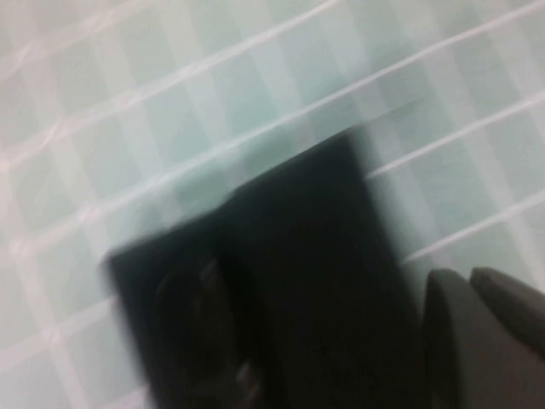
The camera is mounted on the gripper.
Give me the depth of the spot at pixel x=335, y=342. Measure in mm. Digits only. 221
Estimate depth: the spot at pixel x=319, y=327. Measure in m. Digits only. 0.222
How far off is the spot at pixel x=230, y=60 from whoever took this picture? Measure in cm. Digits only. 28.0
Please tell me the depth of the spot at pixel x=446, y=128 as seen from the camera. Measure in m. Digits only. 0.275
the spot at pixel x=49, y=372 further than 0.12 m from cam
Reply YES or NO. YES
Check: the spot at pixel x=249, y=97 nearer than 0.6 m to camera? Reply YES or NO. YES
